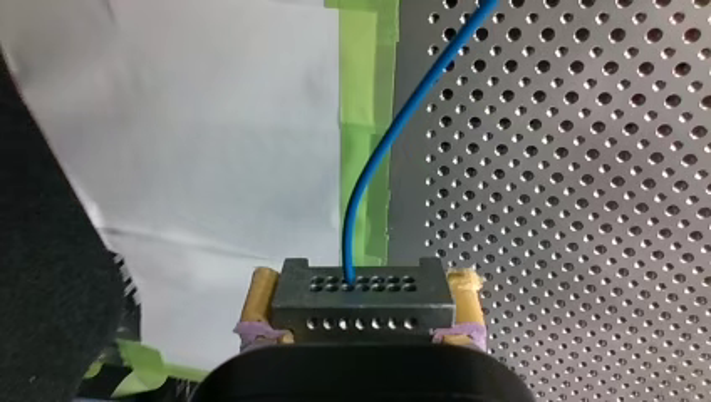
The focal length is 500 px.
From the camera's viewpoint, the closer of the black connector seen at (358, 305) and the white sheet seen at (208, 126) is the black connector.
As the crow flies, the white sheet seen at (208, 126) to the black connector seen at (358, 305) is 35 centimetres.
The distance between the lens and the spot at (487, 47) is 33 centimetres.
